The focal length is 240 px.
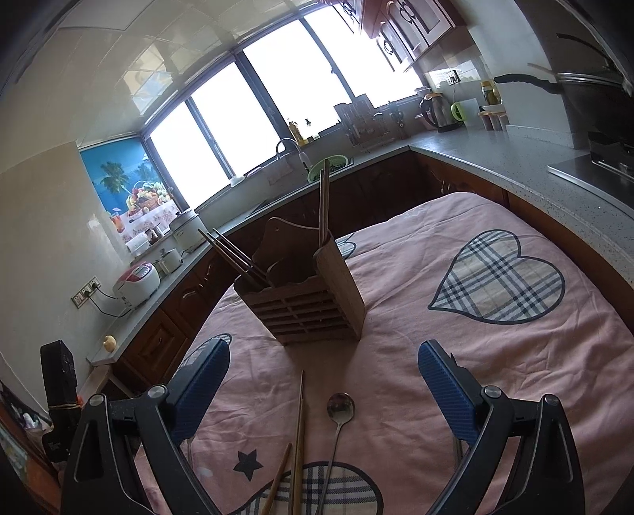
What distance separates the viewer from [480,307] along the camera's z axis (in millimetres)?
240

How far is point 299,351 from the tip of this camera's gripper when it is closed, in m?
0.228

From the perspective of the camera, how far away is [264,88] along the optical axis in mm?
1516

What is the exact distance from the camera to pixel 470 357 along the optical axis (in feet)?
0.653

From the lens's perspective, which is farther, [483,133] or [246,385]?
[483,133]

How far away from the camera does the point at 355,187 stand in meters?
1.263

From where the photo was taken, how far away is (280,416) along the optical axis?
25.4 cm

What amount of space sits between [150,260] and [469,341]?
6.137 ft

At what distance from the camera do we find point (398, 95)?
1442 millimetres

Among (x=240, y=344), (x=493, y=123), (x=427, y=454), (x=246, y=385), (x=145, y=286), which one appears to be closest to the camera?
(x=427, y=454)

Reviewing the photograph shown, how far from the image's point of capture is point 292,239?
31.8cm

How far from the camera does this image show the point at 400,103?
1.342 meters

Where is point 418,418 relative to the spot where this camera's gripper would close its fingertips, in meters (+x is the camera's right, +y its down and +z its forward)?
(0.088, 0.099, 0.052)

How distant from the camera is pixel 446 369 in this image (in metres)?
0.083

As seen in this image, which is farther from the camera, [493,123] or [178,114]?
[178,114]

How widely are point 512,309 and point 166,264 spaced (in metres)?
1.635

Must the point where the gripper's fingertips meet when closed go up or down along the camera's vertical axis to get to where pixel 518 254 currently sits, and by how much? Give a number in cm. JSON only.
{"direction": "up", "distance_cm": 6.0}

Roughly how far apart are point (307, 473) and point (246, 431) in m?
0.110

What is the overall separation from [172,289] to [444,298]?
4.100ft

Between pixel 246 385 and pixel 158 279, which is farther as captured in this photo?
pixel 158 279

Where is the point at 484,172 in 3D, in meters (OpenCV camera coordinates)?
(0.373, -0.227, 0.437)

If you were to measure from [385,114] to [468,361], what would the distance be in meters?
1.664

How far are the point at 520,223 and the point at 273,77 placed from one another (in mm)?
2009

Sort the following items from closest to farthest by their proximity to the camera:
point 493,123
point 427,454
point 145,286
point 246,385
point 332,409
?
point 427,454 < point 332,409 < point 246,385 < point 493,123 < point 145,286

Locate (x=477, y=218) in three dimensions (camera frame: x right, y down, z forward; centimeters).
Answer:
(28.4, -9.6, 37.4)

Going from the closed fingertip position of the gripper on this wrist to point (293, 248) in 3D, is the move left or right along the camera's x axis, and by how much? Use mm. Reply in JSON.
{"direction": "left", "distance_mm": 39}

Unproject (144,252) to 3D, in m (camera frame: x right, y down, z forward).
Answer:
(-1.280, -0.139, 1.424)
